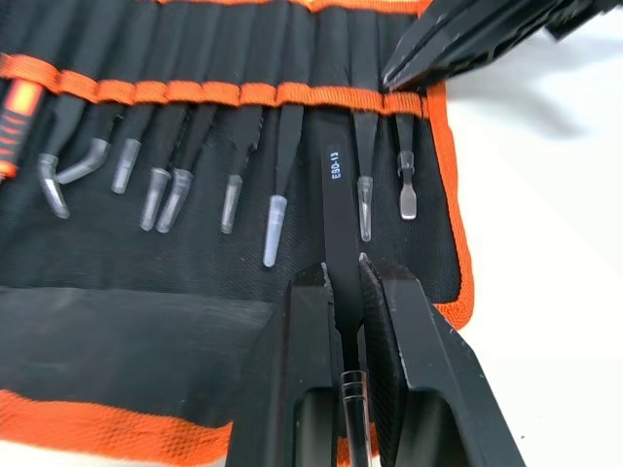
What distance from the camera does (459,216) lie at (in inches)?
5.66

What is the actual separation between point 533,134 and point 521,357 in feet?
0.310

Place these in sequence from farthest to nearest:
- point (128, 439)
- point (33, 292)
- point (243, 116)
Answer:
point (243, 116)
point (33, 292)
point (128, 439)

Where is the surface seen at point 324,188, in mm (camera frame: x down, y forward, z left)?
(-14, 119, -4)

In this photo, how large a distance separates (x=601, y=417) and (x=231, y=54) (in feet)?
0.654

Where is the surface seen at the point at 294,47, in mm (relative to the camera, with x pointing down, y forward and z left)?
(-88, 181, 8)

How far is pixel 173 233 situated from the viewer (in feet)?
0.467

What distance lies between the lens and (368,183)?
0.483 ft

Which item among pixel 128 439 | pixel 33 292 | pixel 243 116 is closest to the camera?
pixel 128 439

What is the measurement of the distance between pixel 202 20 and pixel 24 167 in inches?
4.16

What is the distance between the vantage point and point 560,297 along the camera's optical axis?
0.429 feet

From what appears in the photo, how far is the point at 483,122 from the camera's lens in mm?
164

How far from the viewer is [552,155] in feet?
0.513

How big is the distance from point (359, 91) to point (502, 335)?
4.40 inches

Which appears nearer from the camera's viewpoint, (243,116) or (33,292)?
(33,292)

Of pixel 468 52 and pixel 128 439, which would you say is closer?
pixel 128 439

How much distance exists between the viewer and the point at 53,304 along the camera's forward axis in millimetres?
123

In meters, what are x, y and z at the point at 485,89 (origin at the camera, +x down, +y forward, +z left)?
(-0.065, 0.172, -0.079)

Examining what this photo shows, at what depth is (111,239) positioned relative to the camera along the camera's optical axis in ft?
0.461

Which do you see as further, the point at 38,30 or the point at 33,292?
the point at 38,30

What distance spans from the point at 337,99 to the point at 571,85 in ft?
0.360

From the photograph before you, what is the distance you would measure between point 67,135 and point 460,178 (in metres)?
0.159

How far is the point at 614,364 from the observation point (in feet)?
0.398
